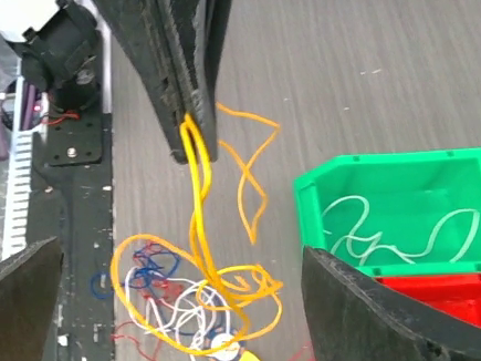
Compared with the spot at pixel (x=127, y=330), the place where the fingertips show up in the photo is higher.
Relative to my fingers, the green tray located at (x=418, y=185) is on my right.
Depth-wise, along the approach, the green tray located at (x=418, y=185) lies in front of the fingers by 10.0in.
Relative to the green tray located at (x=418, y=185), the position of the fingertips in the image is lower.
